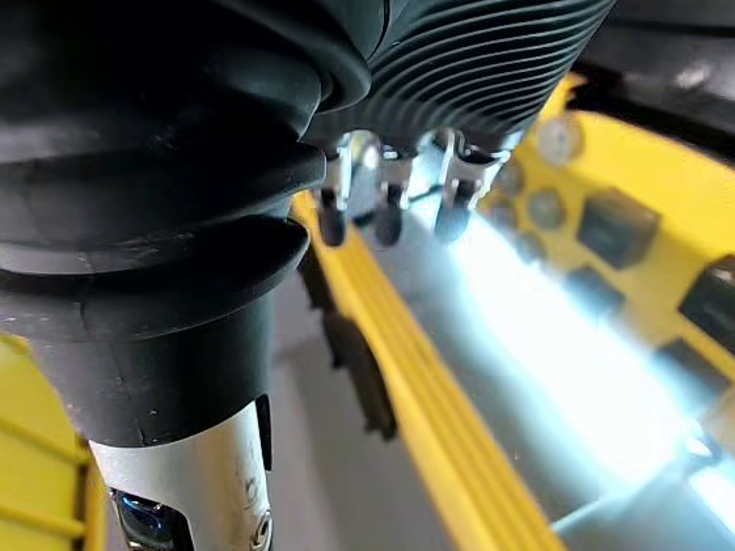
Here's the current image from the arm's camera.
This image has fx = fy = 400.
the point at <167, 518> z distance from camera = 8.0 centimetres
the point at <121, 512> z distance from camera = 8.1 centimetres
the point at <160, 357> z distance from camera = 6.4 centimetres
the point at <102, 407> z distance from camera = 6.7 centimetres
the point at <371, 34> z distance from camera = 6.9 centimetres
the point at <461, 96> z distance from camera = 11.1 centimetres
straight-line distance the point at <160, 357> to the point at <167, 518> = 4.2 centimetres
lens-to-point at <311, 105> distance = 6.7 centimetres
